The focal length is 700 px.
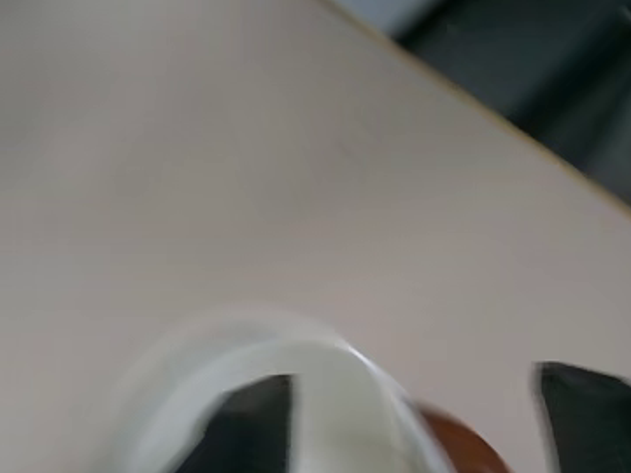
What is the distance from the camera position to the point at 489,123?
0.288 m

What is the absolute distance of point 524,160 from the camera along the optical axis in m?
0.278

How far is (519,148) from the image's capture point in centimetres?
28.1

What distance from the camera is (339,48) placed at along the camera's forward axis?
31.7cm
